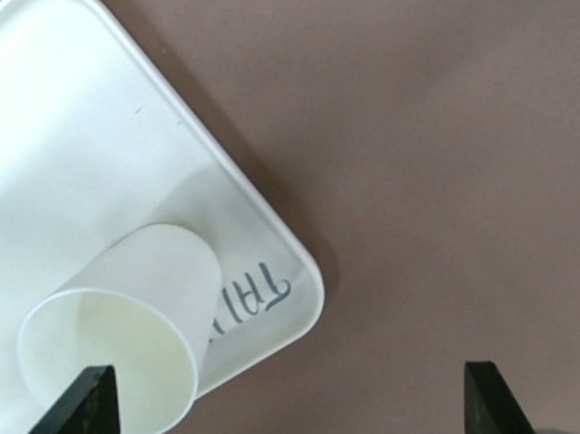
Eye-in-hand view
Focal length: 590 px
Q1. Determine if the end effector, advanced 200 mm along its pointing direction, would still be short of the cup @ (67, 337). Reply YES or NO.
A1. NO

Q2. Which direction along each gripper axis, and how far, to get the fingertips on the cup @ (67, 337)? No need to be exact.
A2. left 0.11 m, down 0.03 m and forward 0.10 m

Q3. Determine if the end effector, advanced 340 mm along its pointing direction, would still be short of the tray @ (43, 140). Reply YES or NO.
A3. NO

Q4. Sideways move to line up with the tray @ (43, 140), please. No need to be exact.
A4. left 0.13 m

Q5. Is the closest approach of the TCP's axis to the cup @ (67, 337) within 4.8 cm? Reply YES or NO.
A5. NO

